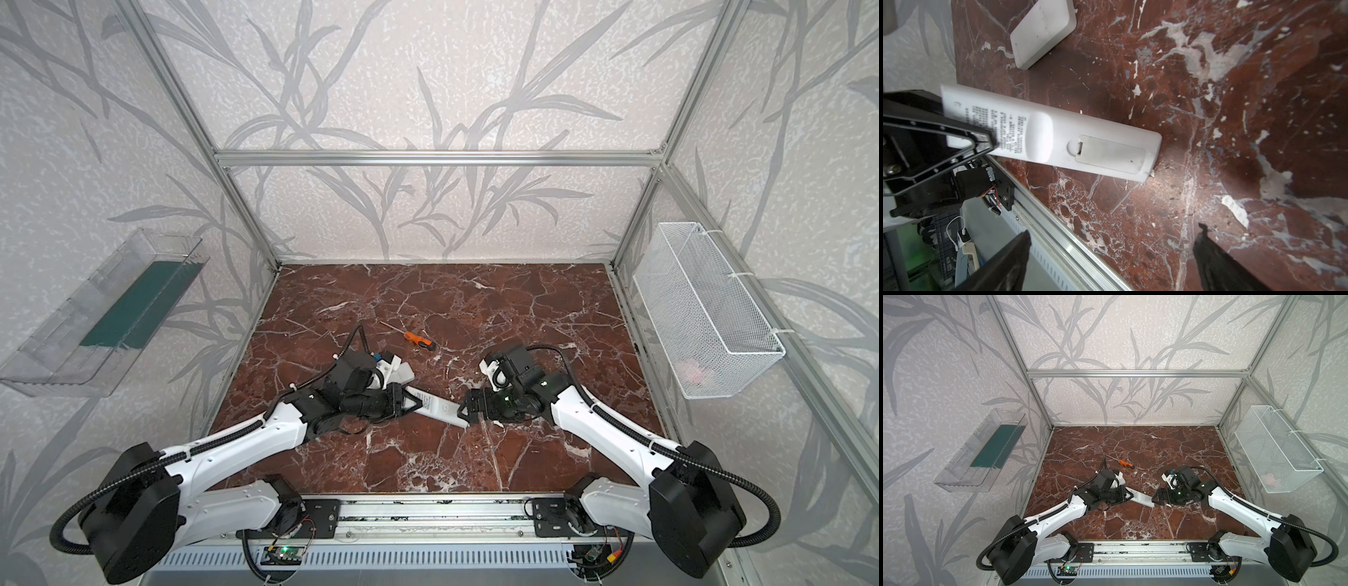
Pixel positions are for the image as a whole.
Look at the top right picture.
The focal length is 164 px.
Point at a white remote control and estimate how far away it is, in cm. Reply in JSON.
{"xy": [1047, 131], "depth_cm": 13.5}
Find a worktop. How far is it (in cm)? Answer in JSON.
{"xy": [1236, 126], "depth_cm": 12.8}
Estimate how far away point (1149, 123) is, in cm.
16.8
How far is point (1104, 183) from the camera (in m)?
0.21
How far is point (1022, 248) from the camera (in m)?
0.09
